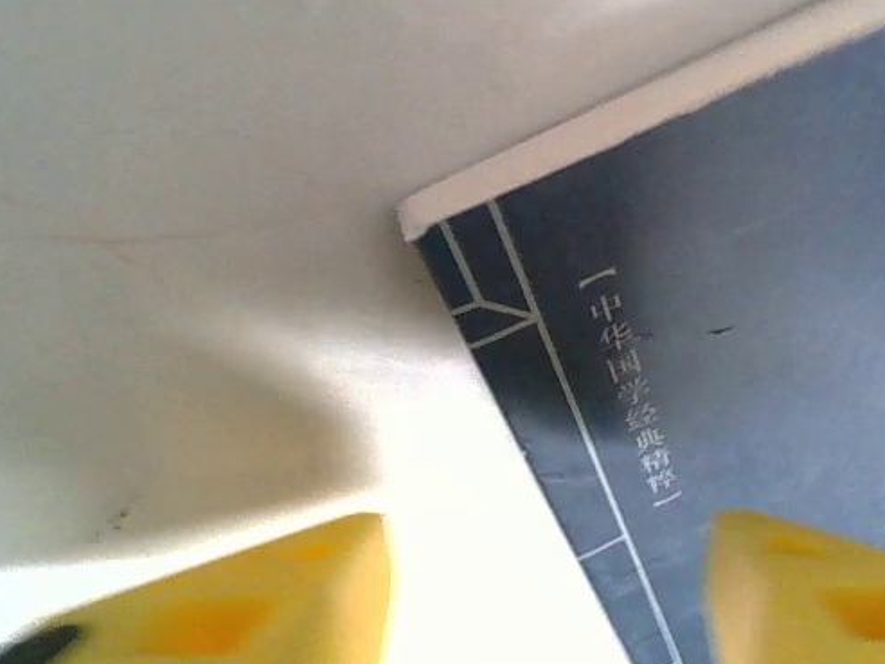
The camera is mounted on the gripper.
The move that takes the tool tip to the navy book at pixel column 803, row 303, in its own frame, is 34 mm to the right, 28 mm up and 16 mm forward.
